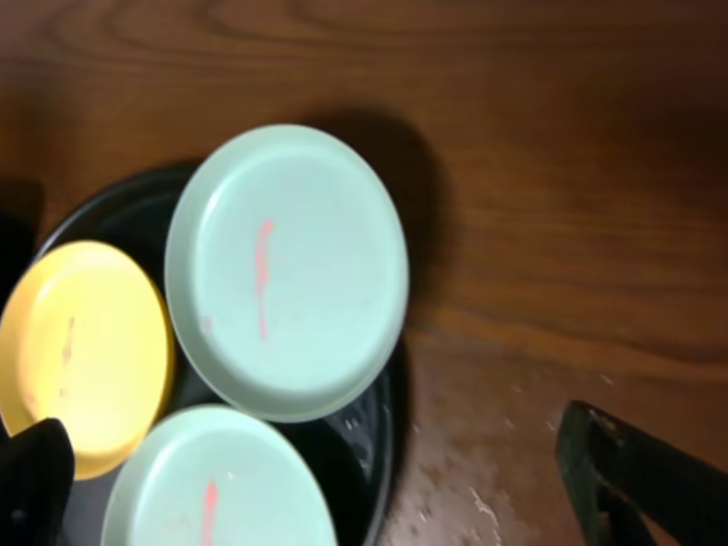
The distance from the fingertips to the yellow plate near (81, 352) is 37.0 centimetres.
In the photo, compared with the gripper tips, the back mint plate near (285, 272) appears higher.
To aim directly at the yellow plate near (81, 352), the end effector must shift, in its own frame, down.
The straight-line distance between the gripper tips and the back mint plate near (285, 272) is 24.4 centimetres.
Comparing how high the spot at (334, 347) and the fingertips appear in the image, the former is higher.
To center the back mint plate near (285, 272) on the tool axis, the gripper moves 1.2 centimetres to the left and 6.9 centimetres down.
